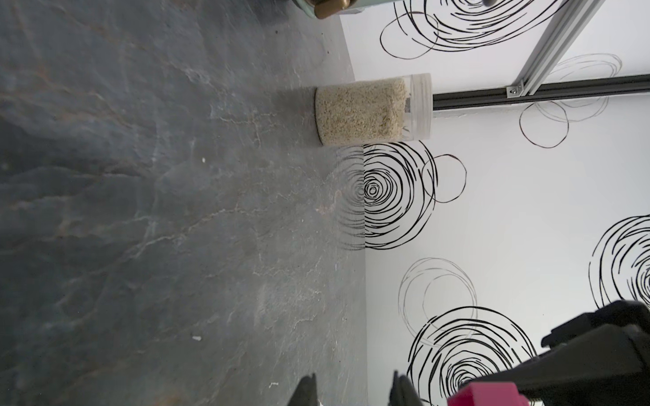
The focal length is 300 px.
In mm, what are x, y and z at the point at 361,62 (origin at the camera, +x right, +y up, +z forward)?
(83, 284, 657)

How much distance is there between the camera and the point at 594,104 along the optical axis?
694 mm

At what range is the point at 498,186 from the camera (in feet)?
2.34

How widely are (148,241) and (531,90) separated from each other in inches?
33.93

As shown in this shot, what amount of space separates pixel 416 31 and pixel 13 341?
0.66 metres

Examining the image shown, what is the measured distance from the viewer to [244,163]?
174mm

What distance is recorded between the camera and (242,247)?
0.549ft

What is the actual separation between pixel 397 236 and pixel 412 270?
0.09 m

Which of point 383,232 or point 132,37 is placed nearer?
point 132,37

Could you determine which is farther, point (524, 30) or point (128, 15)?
point (524, 30)

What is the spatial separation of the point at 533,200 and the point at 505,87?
277 mm

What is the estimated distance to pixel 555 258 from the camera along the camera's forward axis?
650mm

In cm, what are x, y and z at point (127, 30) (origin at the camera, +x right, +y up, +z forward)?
(-6.3, 5.2, 10.7)

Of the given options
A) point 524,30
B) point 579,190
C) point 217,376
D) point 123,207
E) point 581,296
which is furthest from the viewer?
point 579,190

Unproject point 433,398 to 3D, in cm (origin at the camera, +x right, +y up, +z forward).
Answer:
(25.6, -43.2, 65.8)

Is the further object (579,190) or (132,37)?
(579,190)

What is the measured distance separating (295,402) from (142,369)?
57 mm

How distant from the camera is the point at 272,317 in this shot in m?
0.20

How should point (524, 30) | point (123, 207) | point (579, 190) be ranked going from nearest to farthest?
1. point (123, 207)
2. point (524, 30)
3. point (579, 190)

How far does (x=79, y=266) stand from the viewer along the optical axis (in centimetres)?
8.6

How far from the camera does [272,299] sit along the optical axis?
0.20 meters

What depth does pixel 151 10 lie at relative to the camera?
117mm
